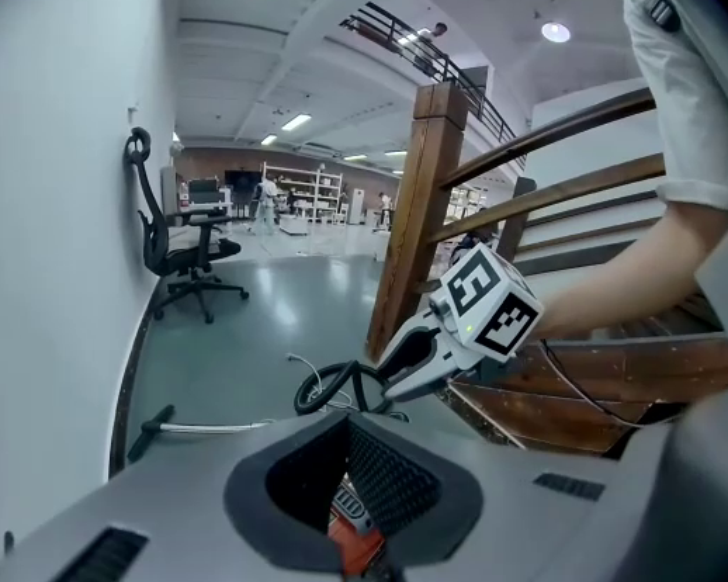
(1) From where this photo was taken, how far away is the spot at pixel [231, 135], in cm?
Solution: 456.9 centimeters
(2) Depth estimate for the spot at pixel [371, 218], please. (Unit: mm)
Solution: 5942 millimeters
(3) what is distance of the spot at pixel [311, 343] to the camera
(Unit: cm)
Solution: 118.6 centimeters
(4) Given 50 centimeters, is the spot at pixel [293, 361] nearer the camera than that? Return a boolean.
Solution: false
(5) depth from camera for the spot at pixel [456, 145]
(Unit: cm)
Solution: 71.2 centimeters
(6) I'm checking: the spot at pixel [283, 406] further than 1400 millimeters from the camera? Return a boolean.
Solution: false
